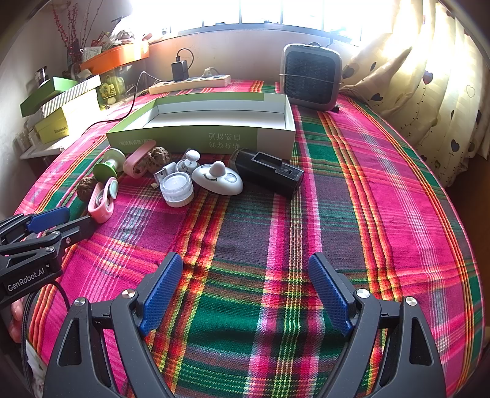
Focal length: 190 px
- With x increasing rightward, is the step dx from the walnut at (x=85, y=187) to the image centre positive?
a) no
b) yes
- b
- If image x increased to the left instead, would the x of the black battery at (x=266, y=170) minus the x of the walnut be positive or negative?
a) positive
b) negative
- b
